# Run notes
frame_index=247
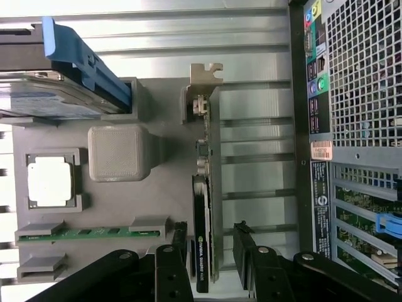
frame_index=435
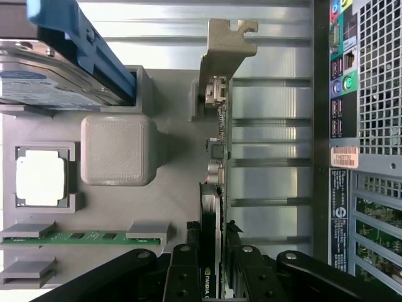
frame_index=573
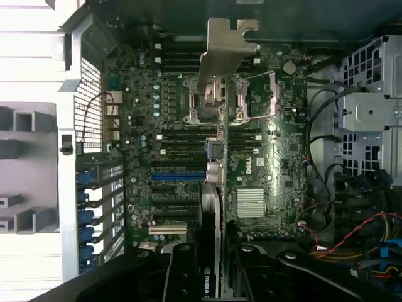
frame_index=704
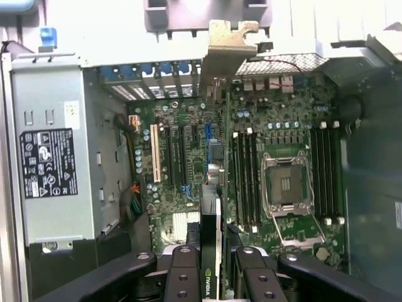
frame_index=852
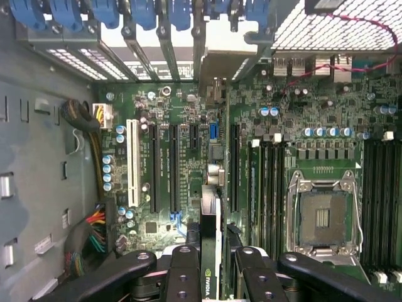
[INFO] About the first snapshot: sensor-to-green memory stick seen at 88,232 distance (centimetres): 24.8
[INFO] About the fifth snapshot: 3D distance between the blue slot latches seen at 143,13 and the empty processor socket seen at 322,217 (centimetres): 25.1
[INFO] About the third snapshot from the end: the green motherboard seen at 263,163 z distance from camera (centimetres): 38.7
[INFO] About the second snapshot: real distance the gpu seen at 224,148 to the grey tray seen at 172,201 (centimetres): 11.7
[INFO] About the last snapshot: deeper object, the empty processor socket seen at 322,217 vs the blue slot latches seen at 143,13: empty processor socket
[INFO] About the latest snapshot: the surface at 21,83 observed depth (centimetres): 14.6
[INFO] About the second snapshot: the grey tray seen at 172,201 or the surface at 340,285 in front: surface at 340,285
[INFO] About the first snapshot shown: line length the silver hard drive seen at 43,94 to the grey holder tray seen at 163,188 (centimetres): 15.0
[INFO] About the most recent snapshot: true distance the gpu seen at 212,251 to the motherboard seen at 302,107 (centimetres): 19.0
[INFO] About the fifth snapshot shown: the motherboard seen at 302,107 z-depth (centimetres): 25.5
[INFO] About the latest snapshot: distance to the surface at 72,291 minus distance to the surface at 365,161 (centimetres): -18.6
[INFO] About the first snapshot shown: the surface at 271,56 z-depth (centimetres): 26.8
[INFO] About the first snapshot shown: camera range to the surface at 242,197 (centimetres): 27.3
